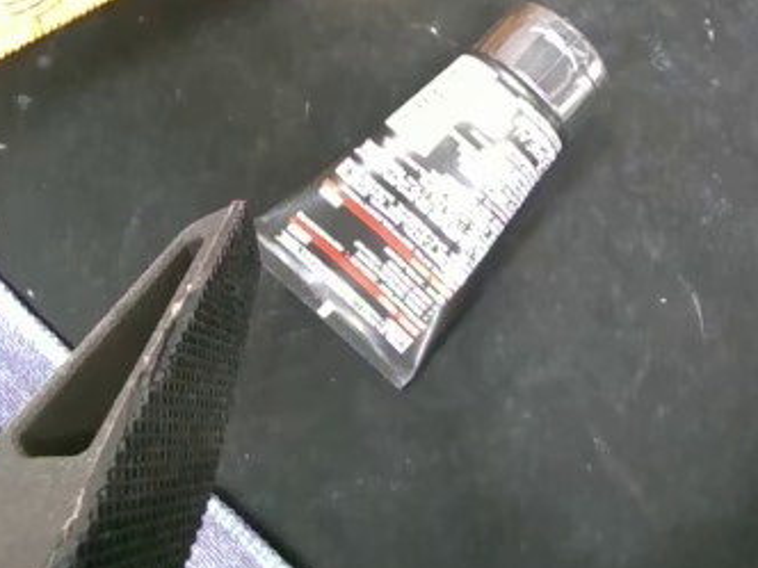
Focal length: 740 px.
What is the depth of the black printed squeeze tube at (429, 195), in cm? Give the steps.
True size ≈ 13.1 cm
Edges: (319, 316), (578, 33)
Apparent size = √((578 - 319)² + (316 - 33)²) = 384 px
Distance from the camera = focal length × true size / apparent size = 740 × 13.1 / 384 = 25.2 cm
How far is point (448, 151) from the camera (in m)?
0.245
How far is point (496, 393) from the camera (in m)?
0.256
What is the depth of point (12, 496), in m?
0.067
